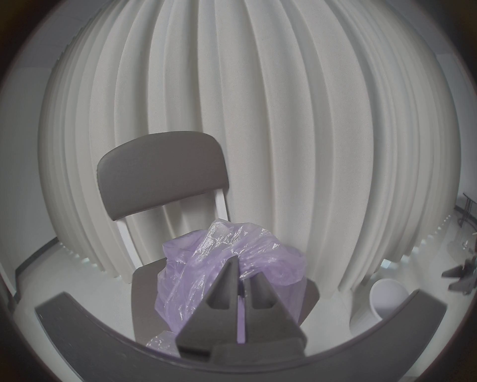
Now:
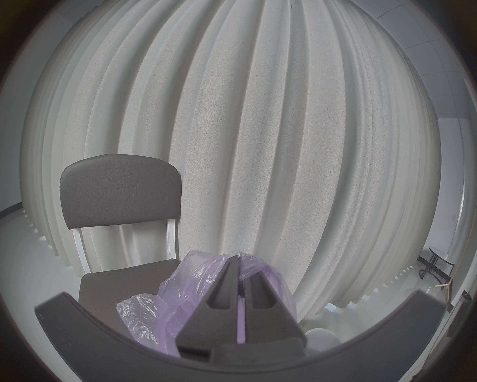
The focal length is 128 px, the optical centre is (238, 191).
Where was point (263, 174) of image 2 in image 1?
[304, 113]
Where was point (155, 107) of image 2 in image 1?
[179, 86]
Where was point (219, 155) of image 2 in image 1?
[254, 110]
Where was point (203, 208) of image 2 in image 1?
[251, 166]
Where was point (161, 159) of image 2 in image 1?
[197, 131]
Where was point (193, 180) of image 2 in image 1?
[236, 139]
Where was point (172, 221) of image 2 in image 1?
[220, 193]
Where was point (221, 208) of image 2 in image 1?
[268, 163]
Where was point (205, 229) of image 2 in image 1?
[256, 188]
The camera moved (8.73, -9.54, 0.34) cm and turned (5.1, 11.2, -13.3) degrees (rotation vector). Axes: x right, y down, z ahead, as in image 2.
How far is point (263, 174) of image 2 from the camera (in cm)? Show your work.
Match in image 1: (304, 113)
Lens distortion: too large to triangulate
Depth ≈ 32.6 cm
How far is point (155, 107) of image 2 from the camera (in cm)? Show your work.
Match in image 1: (179, 86)
Lens distortion: too large to triangulate
Depth ≈ 32.2 cm
